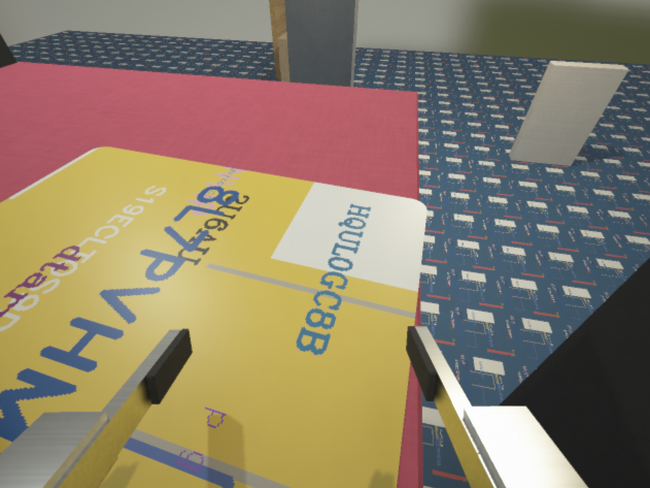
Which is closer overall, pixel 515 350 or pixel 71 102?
pixel 71 102

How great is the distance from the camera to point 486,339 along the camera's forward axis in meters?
1.09

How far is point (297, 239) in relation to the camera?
0.588ft

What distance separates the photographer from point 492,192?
172.6 cm

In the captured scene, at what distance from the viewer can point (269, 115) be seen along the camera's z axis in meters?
0.30

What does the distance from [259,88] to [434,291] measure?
3.529 feet

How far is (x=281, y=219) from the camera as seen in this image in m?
0.19

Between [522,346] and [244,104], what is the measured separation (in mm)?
1167

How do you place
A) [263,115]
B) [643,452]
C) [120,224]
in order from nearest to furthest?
[120,224], [263,115], [643,452]

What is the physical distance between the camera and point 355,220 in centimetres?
19.2

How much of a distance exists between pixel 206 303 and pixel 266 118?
0.21 meters

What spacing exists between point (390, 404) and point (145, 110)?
0.33 metres

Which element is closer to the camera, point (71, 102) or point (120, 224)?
point (120, 224)

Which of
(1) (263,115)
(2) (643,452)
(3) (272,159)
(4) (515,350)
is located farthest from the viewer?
(4) (515,350)

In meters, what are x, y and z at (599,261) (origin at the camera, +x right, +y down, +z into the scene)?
(1.166, 0.074, 1.362)

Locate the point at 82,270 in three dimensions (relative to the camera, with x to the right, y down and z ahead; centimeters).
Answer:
(-12.2, 1.3, 16.2)

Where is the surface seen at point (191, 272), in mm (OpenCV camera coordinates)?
(-67, 14, 161)

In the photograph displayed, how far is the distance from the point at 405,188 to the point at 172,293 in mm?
155

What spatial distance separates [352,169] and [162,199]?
0.428 feet

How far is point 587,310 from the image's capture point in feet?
3.88

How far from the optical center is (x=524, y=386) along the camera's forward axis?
0.72 meters

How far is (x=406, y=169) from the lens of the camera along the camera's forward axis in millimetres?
235

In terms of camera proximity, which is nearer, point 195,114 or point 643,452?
point 195,114
